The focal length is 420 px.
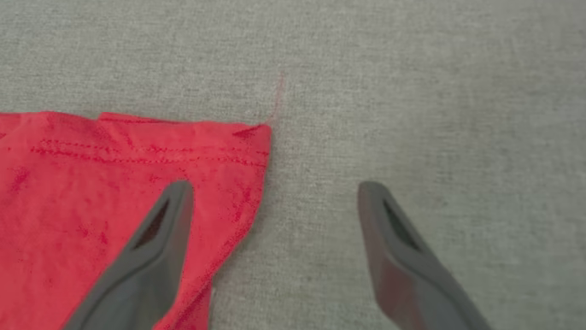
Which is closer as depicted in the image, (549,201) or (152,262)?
(152,262)

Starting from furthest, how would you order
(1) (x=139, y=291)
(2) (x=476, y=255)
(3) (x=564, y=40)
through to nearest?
(3) (x=564, y=40), (2) (x=476, y=255), (1) (x=139, y=291)

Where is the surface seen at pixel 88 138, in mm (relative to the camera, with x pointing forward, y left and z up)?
(184, 93, 12)

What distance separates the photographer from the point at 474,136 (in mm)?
180

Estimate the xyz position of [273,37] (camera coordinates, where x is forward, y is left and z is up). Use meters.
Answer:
(0.205, 0.010, 0.063)

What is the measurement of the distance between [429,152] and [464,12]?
0.251ft

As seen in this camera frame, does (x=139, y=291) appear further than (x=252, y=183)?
No

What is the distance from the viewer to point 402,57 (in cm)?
19.6

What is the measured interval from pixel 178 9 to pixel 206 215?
0.114m

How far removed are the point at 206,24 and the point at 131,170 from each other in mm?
85

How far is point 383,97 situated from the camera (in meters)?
0.189

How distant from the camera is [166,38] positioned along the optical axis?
21.0 cm

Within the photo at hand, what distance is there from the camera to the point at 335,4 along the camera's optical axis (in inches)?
8.28

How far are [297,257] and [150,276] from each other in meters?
0.094

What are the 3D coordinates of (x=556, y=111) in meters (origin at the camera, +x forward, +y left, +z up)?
(0.182, -0.112, 0.023)

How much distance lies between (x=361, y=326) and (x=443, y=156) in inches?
3.02

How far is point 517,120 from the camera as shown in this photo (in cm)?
18.1

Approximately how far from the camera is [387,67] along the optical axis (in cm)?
19.4

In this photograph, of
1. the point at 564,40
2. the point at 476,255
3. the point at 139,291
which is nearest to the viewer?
the point at 139,291

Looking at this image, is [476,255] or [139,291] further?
[476,255]

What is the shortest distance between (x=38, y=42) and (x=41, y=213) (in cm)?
10.0

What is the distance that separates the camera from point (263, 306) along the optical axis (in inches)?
6.39

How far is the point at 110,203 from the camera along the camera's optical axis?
17.4 cm
